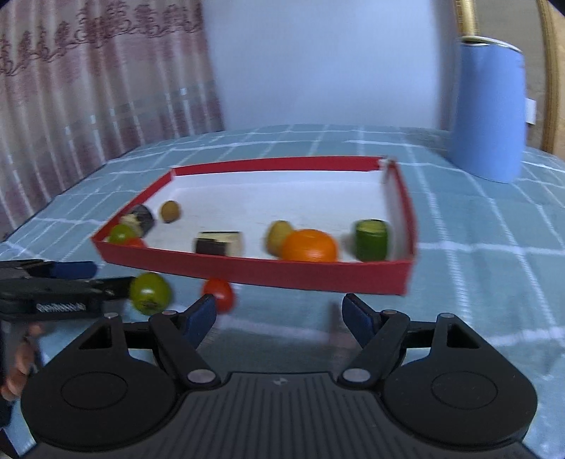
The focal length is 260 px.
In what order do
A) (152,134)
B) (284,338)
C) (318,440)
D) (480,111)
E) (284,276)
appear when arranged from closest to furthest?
(318,440) → (284,338) → (284,276) → (480,111) → (152,134)

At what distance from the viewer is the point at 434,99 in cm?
77.8

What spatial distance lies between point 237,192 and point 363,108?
0.862 metres

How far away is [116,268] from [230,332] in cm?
16.2

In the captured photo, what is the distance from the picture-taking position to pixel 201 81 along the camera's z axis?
4.000ft

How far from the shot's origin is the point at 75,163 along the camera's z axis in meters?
0.830

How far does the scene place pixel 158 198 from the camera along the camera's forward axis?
1.142 feet

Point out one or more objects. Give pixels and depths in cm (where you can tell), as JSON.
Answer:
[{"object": "red tomato", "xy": [218, 294]}, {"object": "green tomato", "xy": [150, 293], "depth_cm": 17.5}]

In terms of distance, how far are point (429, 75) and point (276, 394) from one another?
3.544 ft

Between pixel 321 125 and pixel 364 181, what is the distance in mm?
378

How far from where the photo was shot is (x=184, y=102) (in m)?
1.189

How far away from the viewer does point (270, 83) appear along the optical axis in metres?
1.087

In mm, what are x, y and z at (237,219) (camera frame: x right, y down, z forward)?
(-47, -17, 285)

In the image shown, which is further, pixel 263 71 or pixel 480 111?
pixel 263 71

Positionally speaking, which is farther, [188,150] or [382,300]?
[188,150]

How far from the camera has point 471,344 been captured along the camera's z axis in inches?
2.47

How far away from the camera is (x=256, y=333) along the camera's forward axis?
0.168 m

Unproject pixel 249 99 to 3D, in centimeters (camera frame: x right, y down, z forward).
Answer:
(-15.4, -68.1, 118.8)
